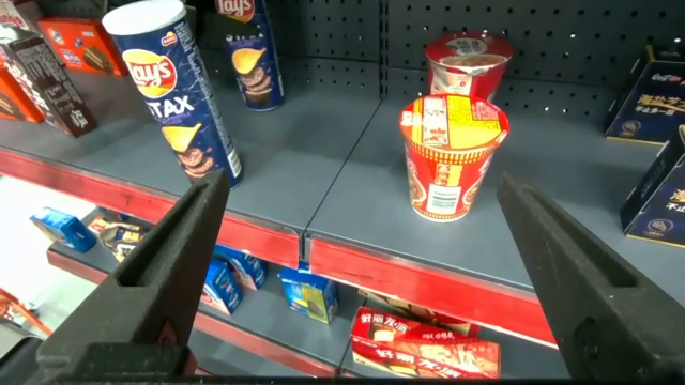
Input: Starting at the red noodle cup at column 453, row 124 in the picture, which horizontal direction leads away from the can at column 146, row 26, right or left?
1. left 2. right
Output: 2.
Input: Poking the can at column 146, row 26 so it drifts away from the red noodle cup at column 453, row 124: right or left side, as the camera sees it?
1. right 2. left
Output: 1.
